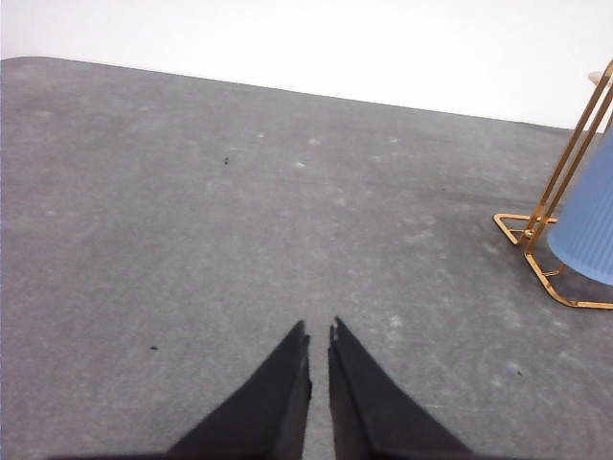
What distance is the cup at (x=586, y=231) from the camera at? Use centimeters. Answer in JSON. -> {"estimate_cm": 30.3}
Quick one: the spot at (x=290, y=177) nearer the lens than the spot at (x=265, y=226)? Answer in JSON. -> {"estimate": false}
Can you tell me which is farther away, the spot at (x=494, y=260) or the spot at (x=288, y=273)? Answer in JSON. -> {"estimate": "spot at (x=494, y=260)"}
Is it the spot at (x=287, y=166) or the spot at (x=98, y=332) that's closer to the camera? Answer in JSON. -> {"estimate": "spot at (x=98, y=332)"}
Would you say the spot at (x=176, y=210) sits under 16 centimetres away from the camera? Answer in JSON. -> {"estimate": false}
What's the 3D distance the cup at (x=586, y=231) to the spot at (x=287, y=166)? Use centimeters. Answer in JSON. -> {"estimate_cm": 28.5}
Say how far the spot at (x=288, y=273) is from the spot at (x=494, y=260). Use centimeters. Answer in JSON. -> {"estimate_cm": 18.3}
